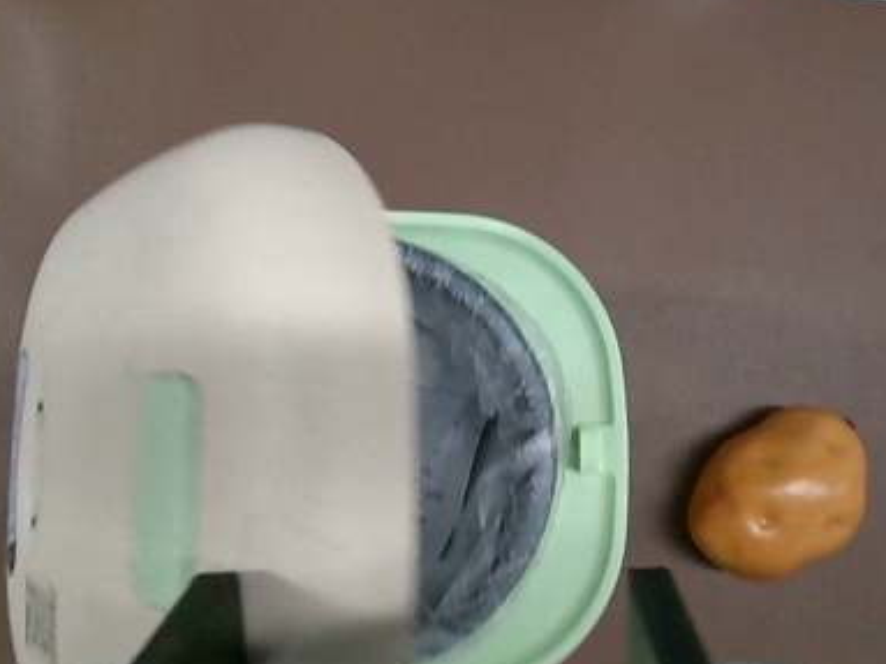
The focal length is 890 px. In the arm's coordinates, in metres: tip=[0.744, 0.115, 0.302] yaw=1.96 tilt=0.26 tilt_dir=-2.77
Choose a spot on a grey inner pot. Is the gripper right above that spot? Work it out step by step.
Grey inner pot: at (482, 456)
Spot straight below the gripper: (442, 580)
Error right in the image ≈ 0.004 m
Error up in the image ≈ 0.013 m
Image right, in the arm's axes = (cos(yaw), sin(yaw)) = (cos(1.96), sin(1.96)) = (-0.379, 0.925)
Image up, in the arm's axes = (-sin(yaw), cos(yaw)) = (-0.925, -0.379)
Move = error right * image right + error up * image up = 0.004 * (-0.379, 0.925) + 0.013 * (-0.925, -0.379) = (-0.014, -0.001) m
Goal = tip + move = (0.744, 0.115) + (-0.014, -0.001) = (0.730, 0.114) m
Length of the move = sqrt((-0.014)^2 + (-0.001)^2) = 0.014 m
Lined up (within 0.02 m)? 0.014 < 0.02, so yes
